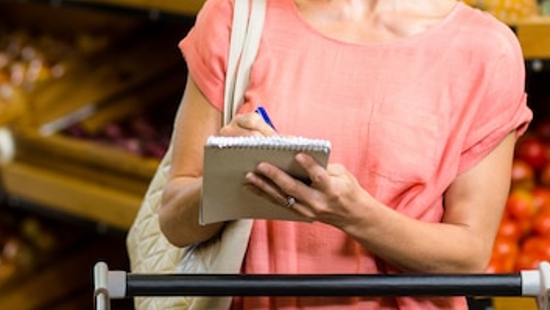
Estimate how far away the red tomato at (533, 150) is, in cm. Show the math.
Edge pixels: (532, 136), (532, 167)
Real size ≈ 7.7 cm
Size in pixels = 167 − 136 = 31 px
Focal length ≈ 1550 px
Depth = focal length × real size ÷ size in pixels = 1550 × 7.7 ÷ 31 = 385.0 cm
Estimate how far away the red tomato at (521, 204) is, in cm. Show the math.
Edge pixels: (521, 189), (521, 219)
Real size ≈ 7.2 cm
Size in pixels = 219 − 189 = 30 px
Depth = focal length × real size ÷ size in pixels = 1550 × 7.2 ÷ 30 = 372.0 cm
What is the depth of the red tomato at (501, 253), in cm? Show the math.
Edge pixels: (502, 237), (502, 273)
Real size ≈ 8.1 cm
Size in pixels = 273 − 237 = 36 px
Depth = focal length × real size ÷ size in pixels = 1550 × 8.1 ÷ 36 = 348.8 cm
